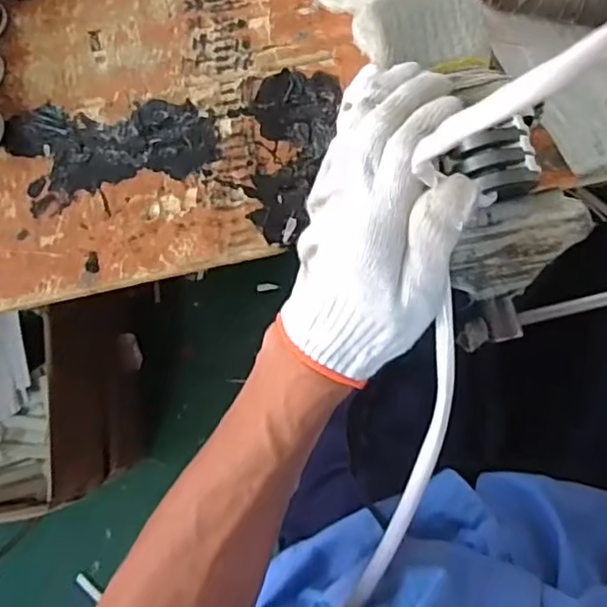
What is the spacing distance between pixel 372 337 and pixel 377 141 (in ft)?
0.347

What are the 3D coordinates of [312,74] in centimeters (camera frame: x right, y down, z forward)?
(0.8, -19.9, 48.2)

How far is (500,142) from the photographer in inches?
11.81

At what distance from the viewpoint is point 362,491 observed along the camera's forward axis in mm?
540

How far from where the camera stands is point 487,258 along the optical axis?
333 mm

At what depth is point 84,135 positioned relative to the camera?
0.490m

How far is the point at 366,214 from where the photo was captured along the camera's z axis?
0.961ft

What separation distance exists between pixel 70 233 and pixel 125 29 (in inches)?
7.42

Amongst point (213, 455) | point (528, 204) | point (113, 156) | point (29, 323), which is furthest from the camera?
point (29, 323)

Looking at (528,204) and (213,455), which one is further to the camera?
(213,455)

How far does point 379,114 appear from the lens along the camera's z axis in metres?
0.311

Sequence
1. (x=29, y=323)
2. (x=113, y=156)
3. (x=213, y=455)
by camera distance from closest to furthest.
(x=213, y=455)
(x=113, y=156)
(x=29, y=323)

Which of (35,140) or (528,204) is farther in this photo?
(35,140)

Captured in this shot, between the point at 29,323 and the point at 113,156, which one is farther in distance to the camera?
the point at 29,323

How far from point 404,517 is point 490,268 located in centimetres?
15.4

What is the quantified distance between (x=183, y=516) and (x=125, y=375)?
2.616 ft

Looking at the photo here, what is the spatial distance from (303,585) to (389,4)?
17.70 inches

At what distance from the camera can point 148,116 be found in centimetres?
48.8

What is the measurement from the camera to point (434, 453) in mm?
357

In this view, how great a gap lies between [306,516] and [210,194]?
0.290m

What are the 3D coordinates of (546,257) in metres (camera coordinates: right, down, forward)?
(0.139, -0.029, 0.334)

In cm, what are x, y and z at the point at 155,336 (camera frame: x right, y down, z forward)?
(-29.8, 4.7, 128.4)

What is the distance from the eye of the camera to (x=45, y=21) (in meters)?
0.510
